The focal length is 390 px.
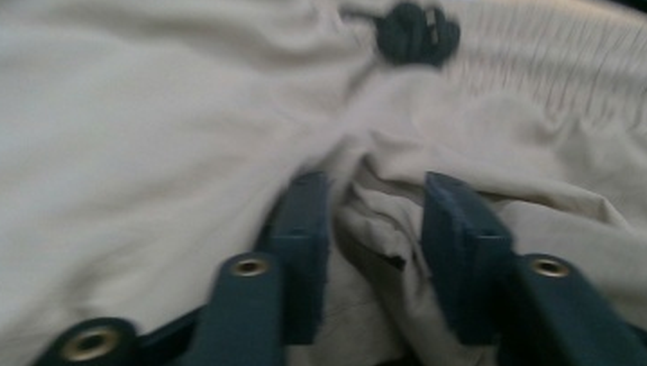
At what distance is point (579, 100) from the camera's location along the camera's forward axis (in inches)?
8.45

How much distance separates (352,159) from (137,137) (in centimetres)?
10.4

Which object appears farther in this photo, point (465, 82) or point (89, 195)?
point (465, 82)

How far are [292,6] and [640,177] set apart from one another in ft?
0.663

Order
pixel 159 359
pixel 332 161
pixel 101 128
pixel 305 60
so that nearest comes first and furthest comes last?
pixel 159 359, pixel 332 161, pixel 101 128, pixel 305 60

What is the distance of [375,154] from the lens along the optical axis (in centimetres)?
16.1

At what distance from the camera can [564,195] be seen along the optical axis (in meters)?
0.161

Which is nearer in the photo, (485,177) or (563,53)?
(485,177)

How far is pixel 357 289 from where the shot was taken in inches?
5.42

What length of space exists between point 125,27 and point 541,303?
0.795ft

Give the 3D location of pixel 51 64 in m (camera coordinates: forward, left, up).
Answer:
(0.208, 0.139, 0.061)

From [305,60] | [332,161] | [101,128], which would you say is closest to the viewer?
[332,161]

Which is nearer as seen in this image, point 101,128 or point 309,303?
point 309,303

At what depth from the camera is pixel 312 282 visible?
7.7cm

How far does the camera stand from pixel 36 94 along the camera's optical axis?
195 millimetres

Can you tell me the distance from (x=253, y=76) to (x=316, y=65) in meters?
0.035

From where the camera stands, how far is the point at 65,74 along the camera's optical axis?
0.204 meters

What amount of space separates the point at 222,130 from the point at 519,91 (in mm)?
165

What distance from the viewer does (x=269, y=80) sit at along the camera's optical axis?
21.1 cm

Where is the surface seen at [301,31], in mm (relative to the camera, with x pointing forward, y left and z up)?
(219, 12, 84)

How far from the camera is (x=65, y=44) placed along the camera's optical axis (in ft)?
0.713

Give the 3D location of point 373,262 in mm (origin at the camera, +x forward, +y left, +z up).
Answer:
(140, -18, -29)
